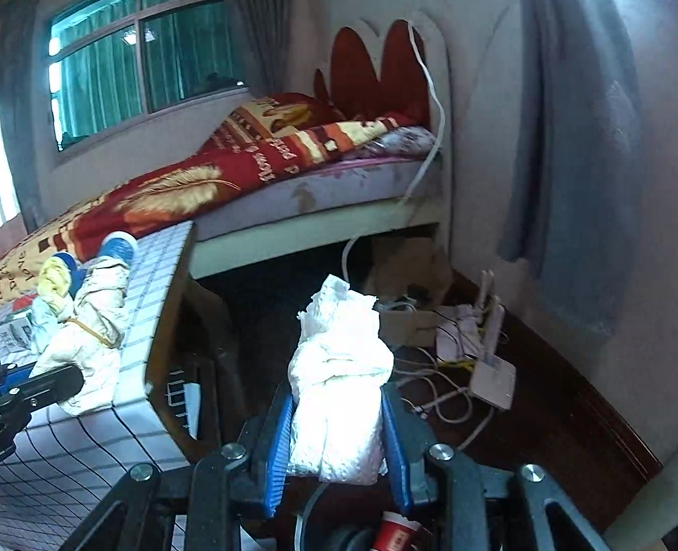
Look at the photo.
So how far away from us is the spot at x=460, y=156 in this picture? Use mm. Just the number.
853
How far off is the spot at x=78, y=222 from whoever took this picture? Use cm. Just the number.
61.8
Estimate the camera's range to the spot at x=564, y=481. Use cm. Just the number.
40.5
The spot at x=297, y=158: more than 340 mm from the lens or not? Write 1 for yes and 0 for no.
1
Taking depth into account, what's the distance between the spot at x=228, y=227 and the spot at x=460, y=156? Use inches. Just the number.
27.5
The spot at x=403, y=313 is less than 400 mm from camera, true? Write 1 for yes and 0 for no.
0
